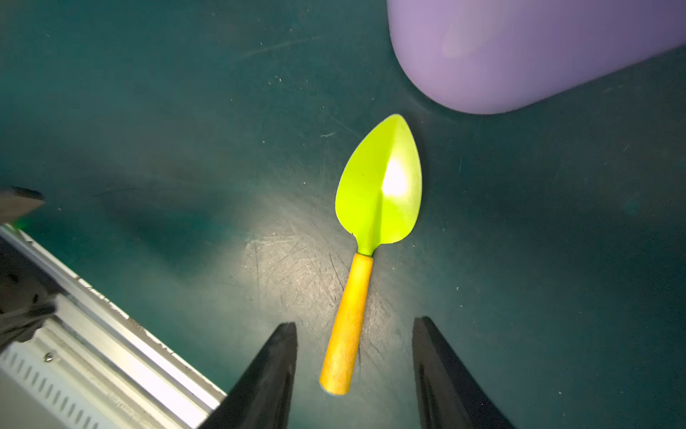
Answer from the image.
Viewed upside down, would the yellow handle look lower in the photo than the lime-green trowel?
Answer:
no
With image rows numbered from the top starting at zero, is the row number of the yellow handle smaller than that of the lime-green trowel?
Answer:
no
